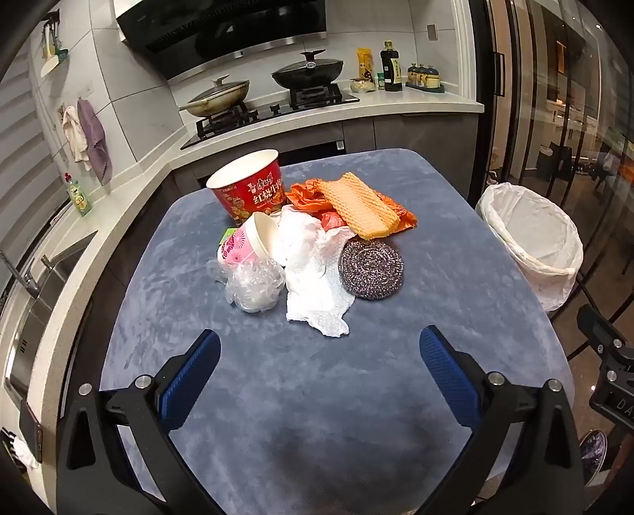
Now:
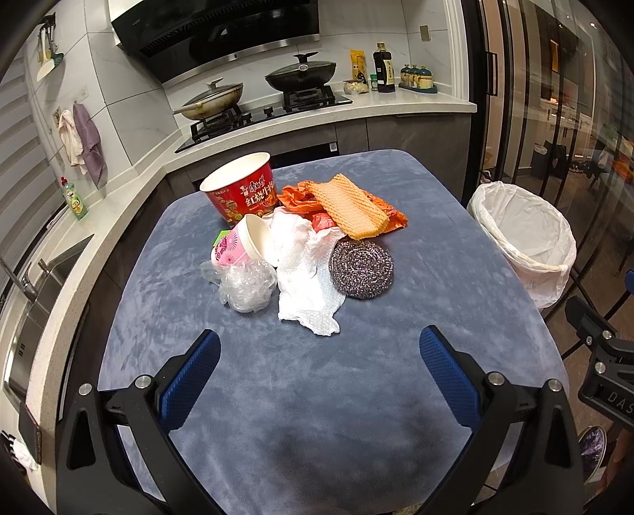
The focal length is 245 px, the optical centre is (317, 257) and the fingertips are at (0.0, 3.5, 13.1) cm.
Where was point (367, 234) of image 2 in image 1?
[378, 234]
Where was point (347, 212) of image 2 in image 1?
[357, 211]
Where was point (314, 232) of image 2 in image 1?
[323, 231]
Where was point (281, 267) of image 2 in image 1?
[289, 266]
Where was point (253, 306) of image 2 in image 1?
[260, 306]
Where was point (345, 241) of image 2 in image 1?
[355, 241]
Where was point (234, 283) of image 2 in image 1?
[241, 283]
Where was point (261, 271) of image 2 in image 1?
[270, 271]
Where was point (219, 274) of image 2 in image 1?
[226, 273]
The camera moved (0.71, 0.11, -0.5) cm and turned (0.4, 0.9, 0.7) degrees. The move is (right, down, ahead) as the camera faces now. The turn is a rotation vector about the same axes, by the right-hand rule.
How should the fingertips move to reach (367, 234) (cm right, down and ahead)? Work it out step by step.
Match in image 1: (378, 234)
Lens distortion: small
With the camera's turn undone = (378, 234) rotated by (-0.4, -0.9, -0.7) degrees = (374, 235)
Disparity in x = 374 − 367 = 7 px, too small to triangulate
Estimated depth ≈ 30.3 cm
Right of the camera = (x − centre x) × depth / focal length = (367 − 317) × 30.3 / 245 = 6.2 cm
Down from the camera = (y − centre y) × depth / focal length = (234 − 257) × 30.3 / 245 = -2.8 cm
From the fingertips = (right, down, depth) − fingertips = (6.2, -2.8, 30.3) − (0.0, 3.5, 13.1) = (6.2, -6.3, 17.2) cm
Between the fingers? no
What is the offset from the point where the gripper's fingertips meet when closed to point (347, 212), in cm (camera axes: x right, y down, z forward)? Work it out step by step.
Match in image 1: (357, 211)
Lens distortion: small
With the camera's turn undone = (357, 211) rotated by (-0.4, -0.9, -0.7) degrees = (352, 212)
Disparity in x = 352 − 347 = 5 px, too small to triangulate
Estimated depth ≈ 32.8 cm
Right of the camera = (x − centre x) × depth / focal length = (347 − 317) × 32.8 / 245 = 4.0 cm
Down from the camera = (y − centre y) × depth / focal length = (212 − 257) × 32.8 / 245 = -6.0 cm
From the fingertips = (right, down, depth) − fingertips = (4.0, -6.0, 32.8) − (0.0, 3.5, 13.1) = (4.0, -9.5, 19.7) cm
Between the fingers? no
